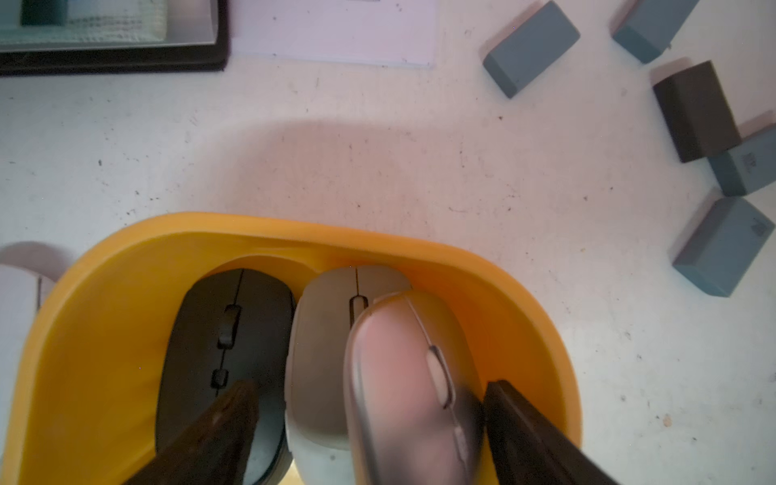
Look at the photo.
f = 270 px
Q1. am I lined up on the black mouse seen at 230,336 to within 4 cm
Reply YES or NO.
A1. NO

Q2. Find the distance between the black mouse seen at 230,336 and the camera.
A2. 11.2 cm

